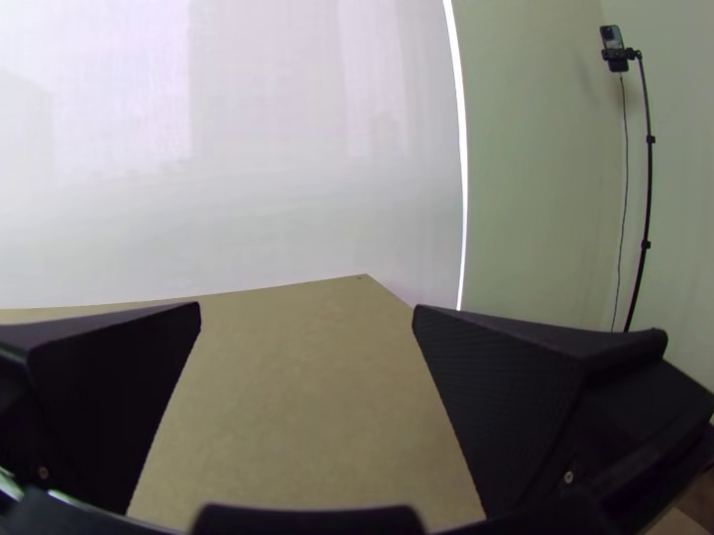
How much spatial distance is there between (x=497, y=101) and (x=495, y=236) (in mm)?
332

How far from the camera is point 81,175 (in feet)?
1.349

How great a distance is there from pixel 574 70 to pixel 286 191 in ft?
3.438

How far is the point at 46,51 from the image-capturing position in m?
0.308

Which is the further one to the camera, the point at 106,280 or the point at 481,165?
the point at 481,165

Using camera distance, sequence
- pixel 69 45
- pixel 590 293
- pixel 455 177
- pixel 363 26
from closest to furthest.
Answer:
1. pixel 69 45
2. pixel 363 26
3. pixel 455 177
4. pixel 590 293

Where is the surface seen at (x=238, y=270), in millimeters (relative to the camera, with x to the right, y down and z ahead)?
(-203, 8, 564)

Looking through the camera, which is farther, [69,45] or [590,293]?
[590,293]

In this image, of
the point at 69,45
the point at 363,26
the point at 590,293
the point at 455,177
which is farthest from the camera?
the point at 590,293

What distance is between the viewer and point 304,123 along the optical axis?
54.6cm

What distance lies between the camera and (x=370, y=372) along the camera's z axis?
0.338 metres

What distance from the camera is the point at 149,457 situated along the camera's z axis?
0.654ft

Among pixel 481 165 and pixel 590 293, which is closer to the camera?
pixel 481 165

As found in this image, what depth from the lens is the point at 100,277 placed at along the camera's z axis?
18.34 inches

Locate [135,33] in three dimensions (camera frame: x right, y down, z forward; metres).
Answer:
(-0.363, -0.391, 0.379)

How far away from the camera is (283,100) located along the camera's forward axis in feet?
1.708

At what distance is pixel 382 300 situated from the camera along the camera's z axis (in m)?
0.502

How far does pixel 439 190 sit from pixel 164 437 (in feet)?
2.127

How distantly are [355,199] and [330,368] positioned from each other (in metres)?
0.359

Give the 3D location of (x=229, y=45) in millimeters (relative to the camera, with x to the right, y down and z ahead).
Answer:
(-206, -375, 456)

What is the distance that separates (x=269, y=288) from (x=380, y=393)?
0.315m

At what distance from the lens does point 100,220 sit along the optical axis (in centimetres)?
44.5

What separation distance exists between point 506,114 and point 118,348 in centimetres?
88.9
